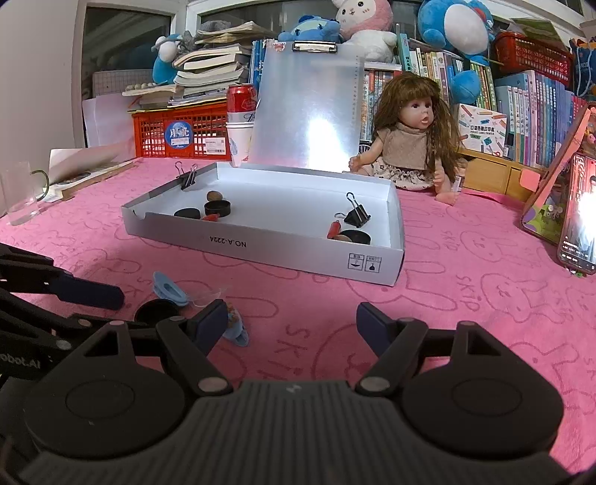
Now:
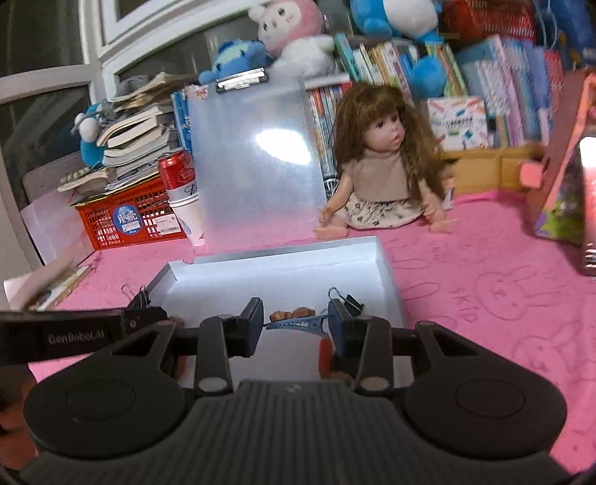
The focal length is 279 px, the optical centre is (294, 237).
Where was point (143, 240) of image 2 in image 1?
[187, 155]
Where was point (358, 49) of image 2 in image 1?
[415, 51]
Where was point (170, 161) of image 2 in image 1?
[239, 90]
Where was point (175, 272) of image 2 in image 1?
[218, 172]
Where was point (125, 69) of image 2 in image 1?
[209, 13]
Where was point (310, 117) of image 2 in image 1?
[362, 91]
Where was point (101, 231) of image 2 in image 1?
[149, 141]
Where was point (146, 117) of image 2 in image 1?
[226, 52]
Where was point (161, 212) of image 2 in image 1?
[213, 134]
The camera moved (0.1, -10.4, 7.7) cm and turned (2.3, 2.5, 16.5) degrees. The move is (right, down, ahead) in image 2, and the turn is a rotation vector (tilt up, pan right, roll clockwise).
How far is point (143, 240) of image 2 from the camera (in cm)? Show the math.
Same point in image 1: (187, 155)
Lens distortion: too large to triangulate
Depth ≈ 60.1 cm
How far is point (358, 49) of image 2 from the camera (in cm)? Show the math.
Same point in image 1: (415, 51)
Lens distortion: too large to triangulate
Depth ≈ 43.0 cm
